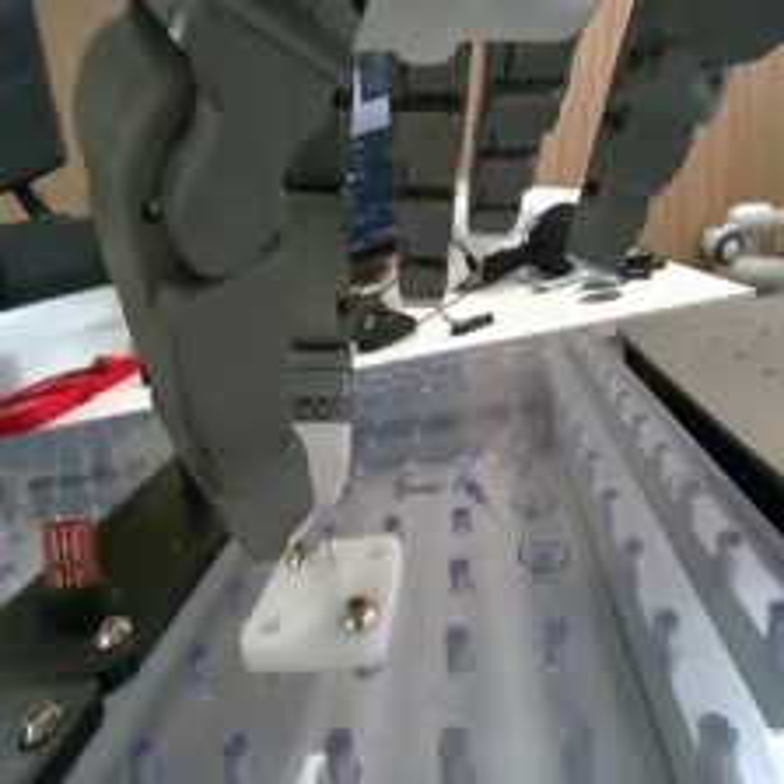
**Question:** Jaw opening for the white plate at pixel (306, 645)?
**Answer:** 0.041 m

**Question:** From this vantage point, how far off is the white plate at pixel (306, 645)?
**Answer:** 0.121 m

